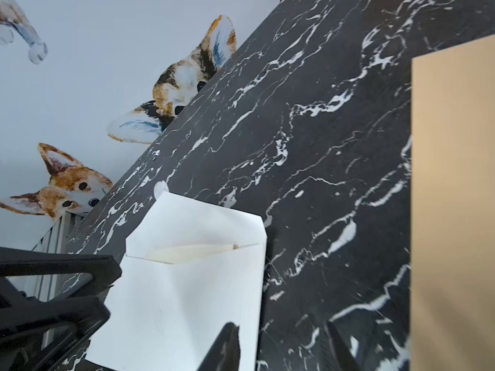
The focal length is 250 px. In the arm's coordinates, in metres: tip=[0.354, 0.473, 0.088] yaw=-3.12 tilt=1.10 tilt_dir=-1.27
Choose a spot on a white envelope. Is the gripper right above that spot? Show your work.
White envelope: at (173, 301)
Going straight down, the gripper lands at: (338, 344)
Error right in the image ~ -0.155 m
Error up in the image ~ 0.036 m
Image right, in the arm's axes = (cos(yaw), sin(yaw)) = (cos(-3.12), sin(-3.12)) = (-1.000, -0.022)
Image up, in the arm's axes = (-sin(yaw), cos(yaw)) = (0.022, -1.000)
Move = error right * image right + error up * image up = -0.155 * (-1.000, -0.022) + 0.036 * (0.022, -1.000) = (0.156, -0.033) m
New position = tip + move = (0.354, 0.473) + (0.156, -0.033) = (0.510, 0.440) m
Length of the move = sqrt(0.156**2 + (-0.033)**2) = 0.159 m
Lined up (within 0.02 m)? 0.159 >= 0.02, so no
